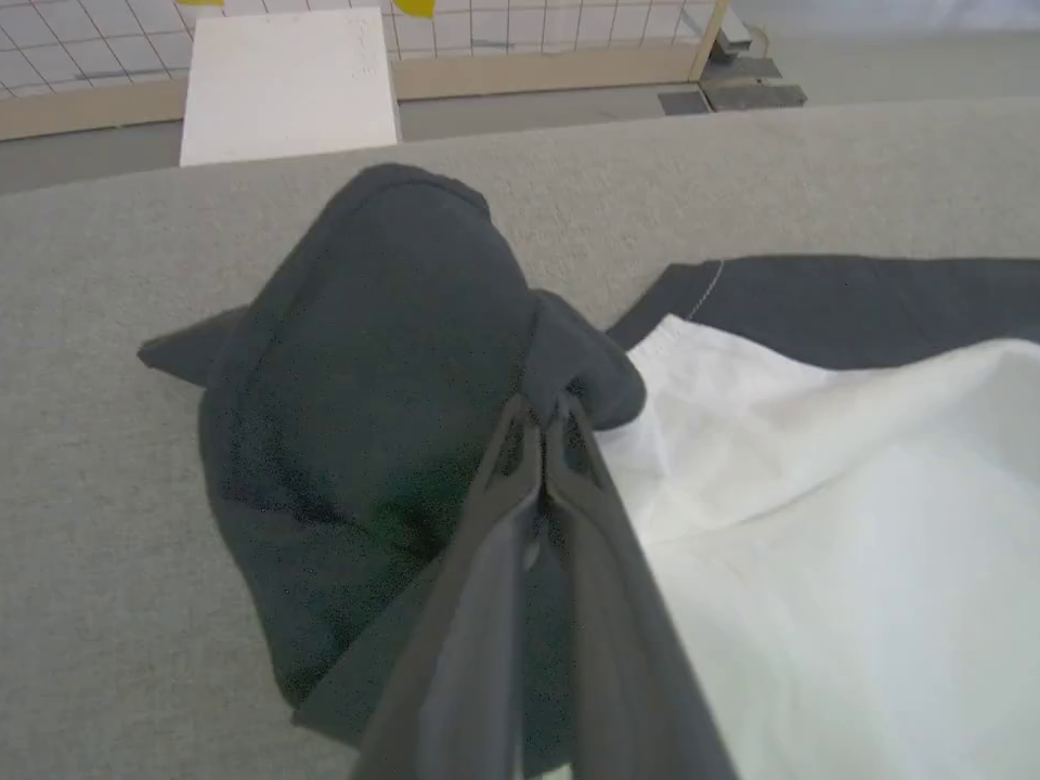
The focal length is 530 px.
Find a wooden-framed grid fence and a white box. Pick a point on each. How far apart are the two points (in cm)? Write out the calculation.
Wooden-framed grid fence: at (536, 69), depth ~ 76.9 cm
White box: at (287, 80), depth ~ 58.8 cm
Gap in the image plane ~ 30.6 cm
Depth gap = 76.9 - 58.8 = 18.1 cm
Straight-line distance = sqrt(gap in the image plane**2 + depth gap**2) = sqrt(30.6**2 + 18.1**2) = 35.6 cm
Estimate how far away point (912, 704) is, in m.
0.167
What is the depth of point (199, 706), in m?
0.165
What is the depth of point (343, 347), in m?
0.144
